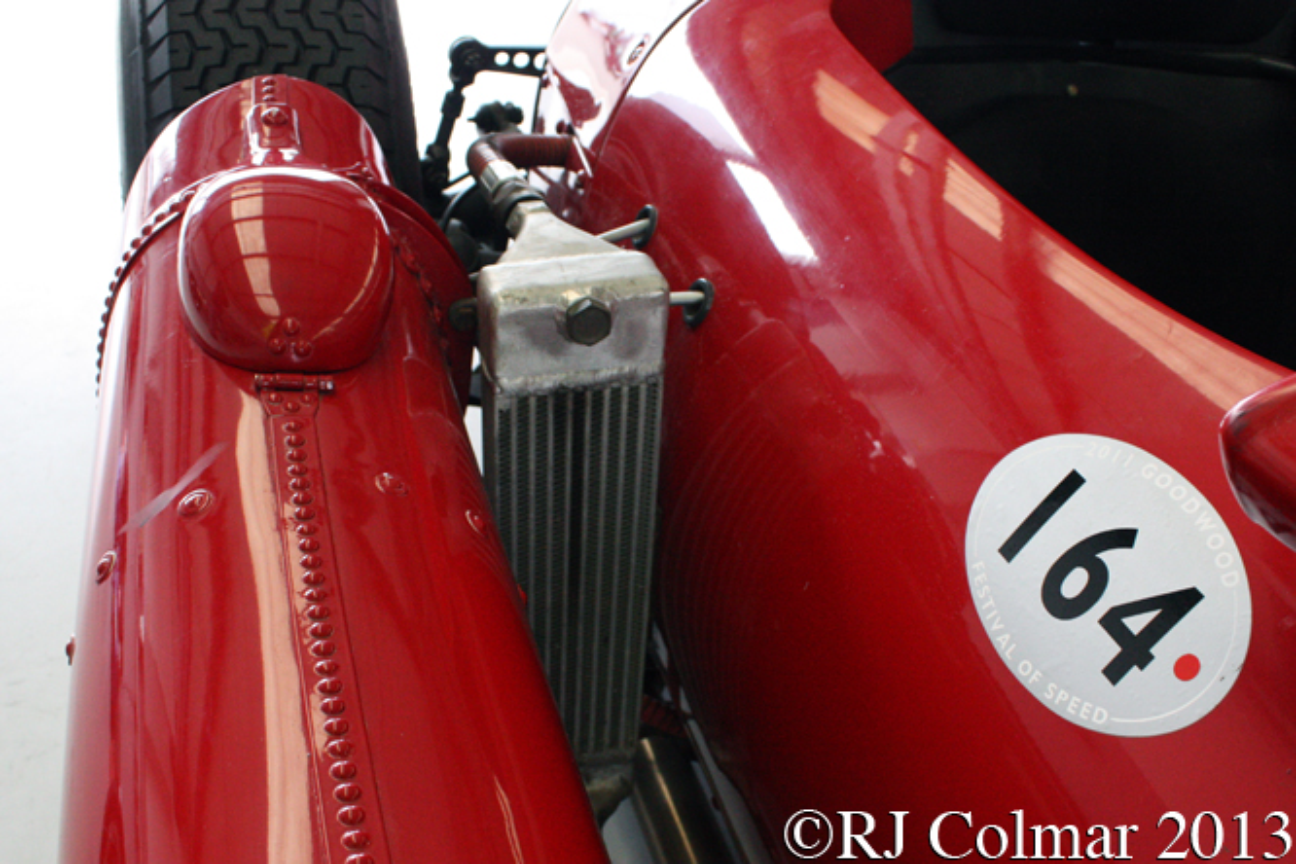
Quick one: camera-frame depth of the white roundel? Estimated at 105.0 cm.
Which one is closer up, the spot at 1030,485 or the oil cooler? The spot at 1030,485 is in front.
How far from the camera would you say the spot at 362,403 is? I'd estimate 116.6 cm.
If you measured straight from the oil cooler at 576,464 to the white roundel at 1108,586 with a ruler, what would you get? It's about 42.6 cm.
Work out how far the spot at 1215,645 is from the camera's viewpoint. 100.7 cm.
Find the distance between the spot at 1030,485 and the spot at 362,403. Approximately 44.7 cm.
